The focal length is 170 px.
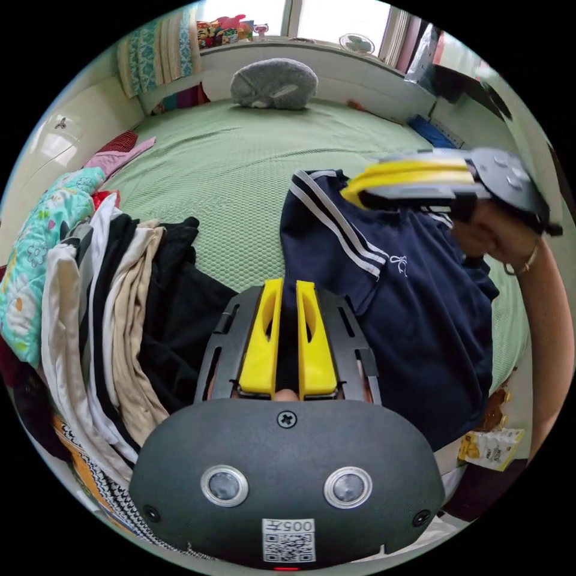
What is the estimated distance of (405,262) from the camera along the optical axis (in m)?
0.30

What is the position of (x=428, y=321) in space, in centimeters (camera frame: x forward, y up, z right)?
(27.1, -6.0, 28.1)

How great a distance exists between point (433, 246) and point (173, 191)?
2.334 ft

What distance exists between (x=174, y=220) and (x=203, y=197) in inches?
3.36

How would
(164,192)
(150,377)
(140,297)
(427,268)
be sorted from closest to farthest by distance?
(150,377) < (140,297) < (427,268) < (164,192)

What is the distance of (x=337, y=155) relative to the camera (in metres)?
0.44

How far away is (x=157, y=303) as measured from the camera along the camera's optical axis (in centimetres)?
19.7

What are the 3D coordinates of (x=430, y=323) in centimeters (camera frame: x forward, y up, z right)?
(27.0, -6.5, 28.5)

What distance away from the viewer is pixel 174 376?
0.18 meters

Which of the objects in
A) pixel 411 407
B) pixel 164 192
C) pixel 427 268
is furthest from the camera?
pixel 164 192

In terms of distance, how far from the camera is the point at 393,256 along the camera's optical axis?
0.995 feet

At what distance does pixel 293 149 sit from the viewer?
16.84 inches

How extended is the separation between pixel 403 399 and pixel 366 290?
0.22 metres

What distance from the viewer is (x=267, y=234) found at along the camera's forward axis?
0.973ft

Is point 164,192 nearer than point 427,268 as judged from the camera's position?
No

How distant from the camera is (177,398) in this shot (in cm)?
17.1

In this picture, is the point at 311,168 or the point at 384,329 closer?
the point at 384,329

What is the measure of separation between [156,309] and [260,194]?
305 millimetres

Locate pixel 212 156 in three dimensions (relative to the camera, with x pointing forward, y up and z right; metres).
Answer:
(0.401, 0.430, -0.249)

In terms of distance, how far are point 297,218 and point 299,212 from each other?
1.3cm

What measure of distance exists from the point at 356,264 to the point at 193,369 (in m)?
0.30

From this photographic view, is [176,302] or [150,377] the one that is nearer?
[150,377]

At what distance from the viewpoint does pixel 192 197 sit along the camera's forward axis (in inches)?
12.93
